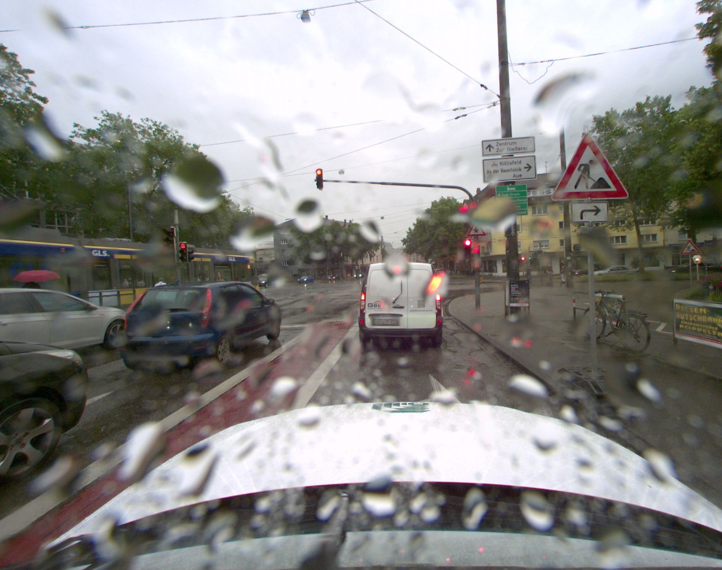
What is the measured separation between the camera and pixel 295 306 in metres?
17.5

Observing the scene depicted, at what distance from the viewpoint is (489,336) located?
300 inches

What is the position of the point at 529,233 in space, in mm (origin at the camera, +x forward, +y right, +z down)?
(10903, 5605, -1692)

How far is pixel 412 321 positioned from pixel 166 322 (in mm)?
4236

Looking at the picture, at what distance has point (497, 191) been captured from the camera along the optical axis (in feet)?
36.0

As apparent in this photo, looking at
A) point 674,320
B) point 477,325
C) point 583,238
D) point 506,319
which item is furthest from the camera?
point 583,238

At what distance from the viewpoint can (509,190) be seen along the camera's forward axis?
10917 millimetres

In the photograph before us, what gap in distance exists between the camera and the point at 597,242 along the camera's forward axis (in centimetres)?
4928

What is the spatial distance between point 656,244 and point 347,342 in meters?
59.2

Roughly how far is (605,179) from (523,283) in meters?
8.07

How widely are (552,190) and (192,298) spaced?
5.58 meters

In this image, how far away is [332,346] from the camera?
23.4ft

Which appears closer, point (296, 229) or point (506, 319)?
point (506, 319)

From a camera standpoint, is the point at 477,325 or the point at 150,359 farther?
the point at 477,325

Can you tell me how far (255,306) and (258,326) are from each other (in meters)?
0.44

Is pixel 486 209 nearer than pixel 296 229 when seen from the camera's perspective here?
Yes

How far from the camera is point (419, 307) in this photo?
22.6 feet

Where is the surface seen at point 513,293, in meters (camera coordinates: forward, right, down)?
(11.09, 5.08, 0.29)

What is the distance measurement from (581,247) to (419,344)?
53.3 meters

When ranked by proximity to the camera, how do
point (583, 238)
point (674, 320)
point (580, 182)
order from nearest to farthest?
point (580, 182)
point (674, 320)
point (583, 238)

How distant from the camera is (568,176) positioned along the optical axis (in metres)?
3.56

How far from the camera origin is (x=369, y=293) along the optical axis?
277 inches

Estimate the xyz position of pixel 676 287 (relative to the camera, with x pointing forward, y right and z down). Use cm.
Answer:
(2132, 2125, 22)
